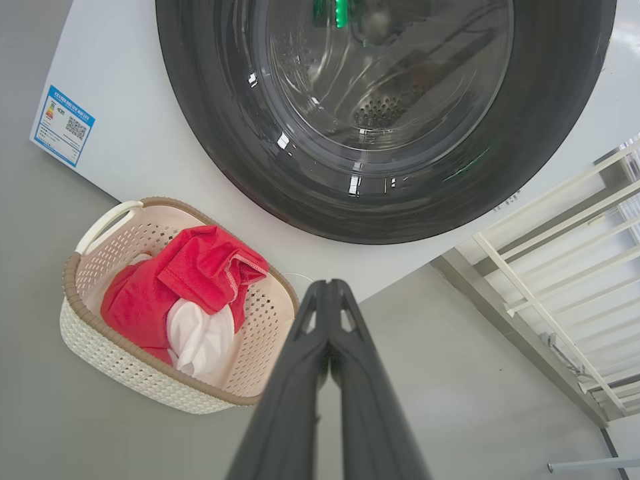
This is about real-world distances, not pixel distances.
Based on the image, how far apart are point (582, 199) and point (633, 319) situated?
34.62 inches

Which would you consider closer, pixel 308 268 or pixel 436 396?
pixel 308 268

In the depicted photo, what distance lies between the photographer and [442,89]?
43.2 cm

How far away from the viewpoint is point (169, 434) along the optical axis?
45.3cm

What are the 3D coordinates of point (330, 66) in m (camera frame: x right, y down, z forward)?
(0.015, -0.235, 0.445)

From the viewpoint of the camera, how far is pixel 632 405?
1947 millimetres

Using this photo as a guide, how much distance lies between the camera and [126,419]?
426 mm

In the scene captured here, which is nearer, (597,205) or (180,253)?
(180,253)

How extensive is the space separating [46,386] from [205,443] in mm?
225

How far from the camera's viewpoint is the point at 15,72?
1.784 feet

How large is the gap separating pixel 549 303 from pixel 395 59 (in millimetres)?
1886

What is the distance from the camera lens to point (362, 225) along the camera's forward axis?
50.0 cm

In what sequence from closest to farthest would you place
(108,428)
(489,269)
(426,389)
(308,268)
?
(108,428)
(308,268)
(426,389)
(489,269)

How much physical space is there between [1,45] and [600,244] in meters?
2.136

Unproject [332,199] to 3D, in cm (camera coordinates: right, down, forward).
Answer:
(2.0, -6.2, 50.0)

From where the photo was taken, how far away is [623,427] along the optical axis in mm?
1950

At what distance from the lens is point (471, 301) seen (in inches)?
69.65

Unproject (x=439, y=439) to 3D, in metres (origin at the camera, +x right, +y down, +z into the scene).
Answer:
(0.383, 0.639, 0.970)

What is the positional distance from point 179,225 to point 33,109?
31.7 centimetres

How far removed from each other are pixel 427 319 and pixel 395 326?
0.281m

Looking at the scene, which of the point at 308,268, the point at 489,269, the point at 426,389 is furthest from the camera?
the point at 489,269

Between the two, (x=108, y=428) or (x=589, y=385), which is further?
(x=589, y=385)

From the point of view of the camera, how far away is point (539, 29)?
13.48 inches
